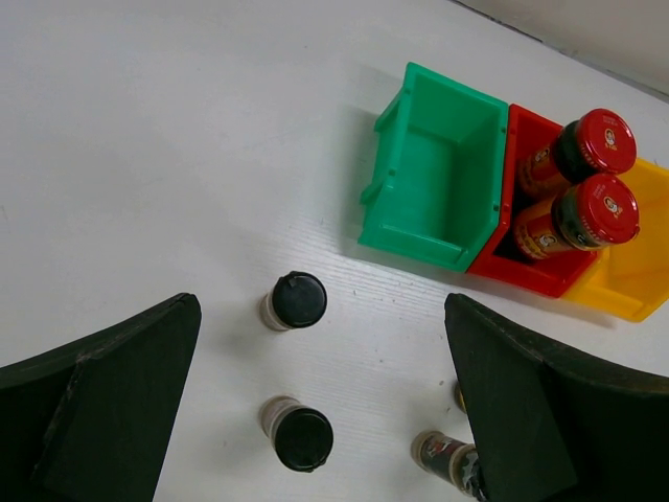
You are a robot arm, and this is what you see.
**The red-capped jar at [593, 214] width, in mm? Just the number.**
57

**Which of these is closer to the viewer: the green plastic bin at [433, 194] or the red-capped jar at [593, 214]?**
red-capped jar

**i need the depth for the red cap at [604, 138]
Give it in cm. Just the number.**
37.1

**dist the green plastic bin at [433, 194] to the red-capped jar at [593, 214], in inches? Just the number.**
6.5

